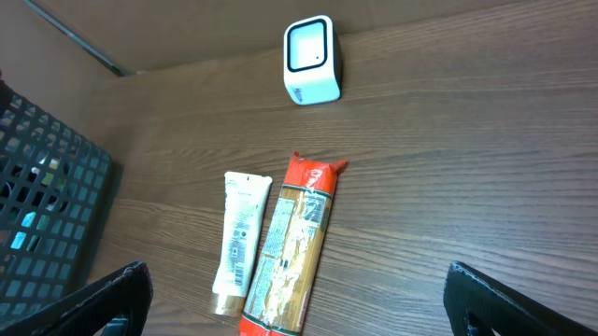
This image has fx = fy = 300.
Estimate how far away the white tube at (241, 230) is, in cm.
42.6
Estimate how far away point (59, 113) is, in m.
0.913
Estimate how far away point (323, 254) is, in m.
0.415
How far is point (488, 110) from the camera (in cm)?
40.5
